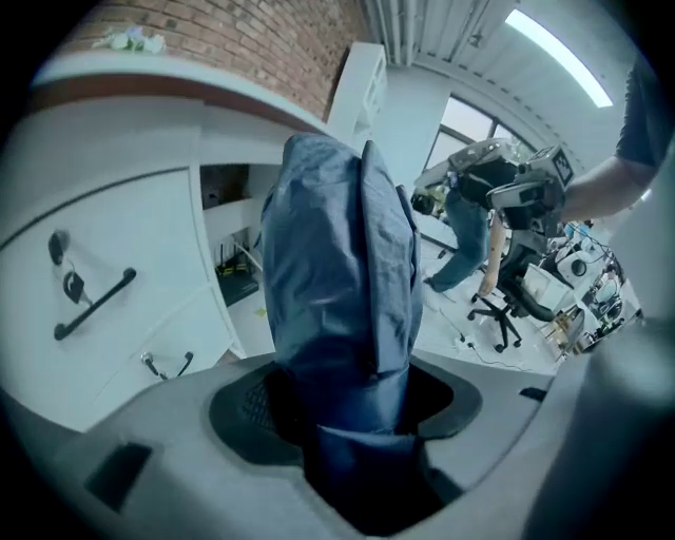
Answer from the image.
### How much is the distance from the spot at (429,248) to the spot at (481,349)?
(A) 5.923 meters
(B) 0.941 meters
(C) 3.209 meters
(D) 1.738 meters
D

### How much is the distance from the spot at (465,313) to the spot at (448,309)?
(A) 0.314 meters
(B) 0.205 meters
B

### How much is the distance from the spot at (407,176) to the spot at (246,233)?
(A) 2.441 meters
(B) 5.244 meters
A

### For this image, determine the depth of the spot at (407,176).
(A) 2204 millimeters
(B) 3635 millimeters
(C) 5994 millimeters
A

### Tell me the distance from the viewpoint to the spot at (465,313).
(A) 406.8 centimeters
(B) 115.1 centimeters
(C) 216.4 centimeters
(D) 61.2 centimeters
B

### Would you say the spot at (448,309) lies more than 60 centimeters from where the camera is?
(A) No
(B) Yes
B

